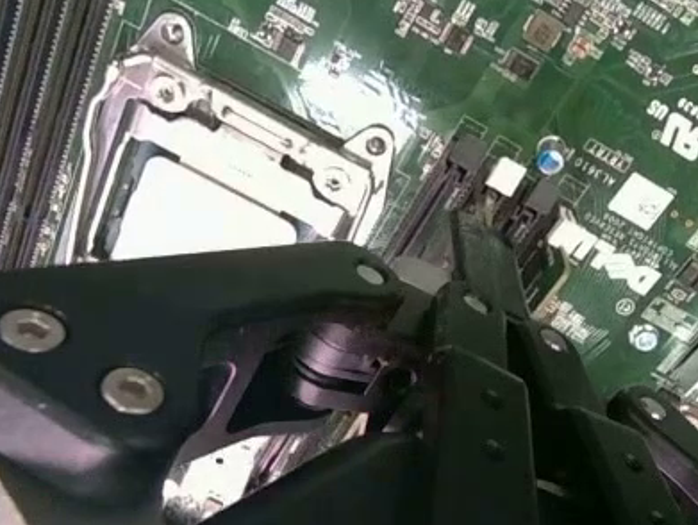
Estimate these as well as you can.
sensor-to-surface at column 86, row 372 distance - 75 millimeters.
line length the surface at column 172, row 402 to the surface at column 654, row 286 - 151 millimeters.
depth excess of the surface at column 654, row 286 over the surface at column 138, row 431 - 116 millimeters.
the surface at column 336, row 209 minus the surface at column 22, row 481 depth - 115 millimeters.
